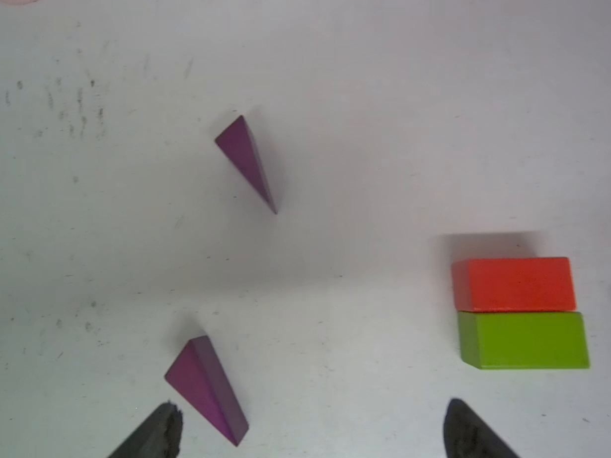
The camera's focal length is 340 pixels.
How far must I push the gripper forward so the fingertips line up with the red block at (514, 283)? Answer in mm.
It's 101 mm.
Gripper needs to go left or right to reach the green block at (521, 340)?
Confirmed: right.
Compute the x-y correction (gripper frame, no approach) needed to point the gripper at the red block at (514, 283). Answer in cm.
Move 12.0 cm right and 2.8 cm down.
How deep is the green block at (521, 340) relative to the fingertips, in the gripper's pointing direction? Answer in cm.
8.2 cm or so.
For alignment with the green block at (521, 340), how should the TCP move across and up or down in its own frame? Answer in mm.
Move 119 mm right and 51 mm down.
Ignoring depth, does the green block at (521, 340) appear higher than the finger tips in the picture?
Yes.
